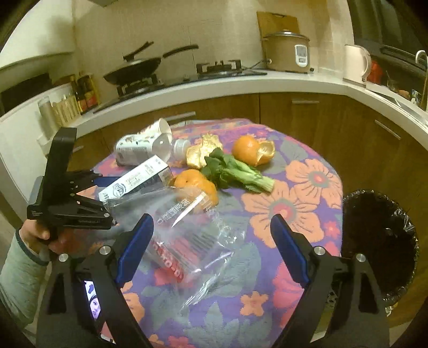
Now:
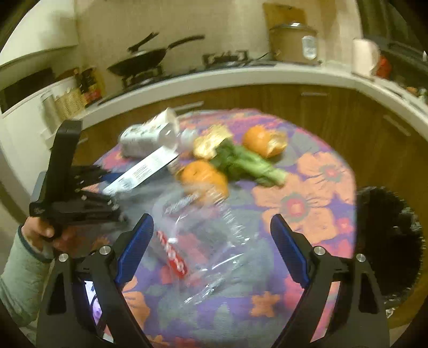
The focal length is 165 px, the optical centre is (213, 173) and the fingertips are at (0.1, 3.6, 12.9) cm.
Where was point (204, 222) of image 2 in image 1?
[195, 227]
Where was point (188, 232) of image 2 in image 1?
[180, 236]
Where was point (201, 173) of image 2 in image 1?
[192, 181]
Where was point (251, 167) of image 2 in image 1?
[241, 175]
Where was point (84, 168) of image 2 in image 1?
[80, 172]
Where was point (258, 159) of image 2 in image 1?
[247, 168]
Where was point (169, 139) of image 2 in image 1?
[162, 148]
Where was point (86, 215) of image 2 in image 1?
[80, 220]
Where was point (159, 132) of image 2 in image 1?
[153, 142]
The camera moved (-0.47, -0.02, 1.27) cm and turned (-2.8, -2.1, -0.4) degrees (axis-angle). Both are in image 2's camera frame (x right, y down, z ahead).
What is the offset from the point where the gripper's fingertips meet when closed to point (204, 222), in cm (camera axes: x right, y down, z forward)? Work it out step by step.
Same point in image 1: (195, 227)
Lens distortion: small
With the camera's turn undone = (195, 227) rotated by (2.8, 2.1, 0.4) degrees = (201, 218)
Shift in y = 218 - 222 = -4 px, too small to triangulate
Depth ~ 19.8 cm
Right of the camera ~ -1.2 cm
Down from the camera ~ 6.0 cm
Offset = (right, down, depth) - fingertips = (-1.2, 6.0, 19.8) - (0.1, 3.6, 12.9) = (-1.3, 2.4, 6.9) cm
Between the fingers? no
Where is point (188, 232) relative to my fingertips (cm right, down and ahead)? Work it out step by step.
Same point in image 1: (180, 236)
Lens distortion: small
With the camera's turn undone = (180, 236) rotated by (2.8, 2.1, 0.4) degrees = (186, 226)
Shift in y = 226 - 232 = -6 px, too small to triangulate
Depth ~ 19.1 cm
Right of the camera ~ -3.1 cm
Down from the camera ~ 7.2 cm
Offset = (right, down, depth) - fingertips = (-3.1, 7.2, 19.1) - (0.1, 3.6, 12.9) = (-3.2, 3.6, 6.2) cm
Between the fingers? no
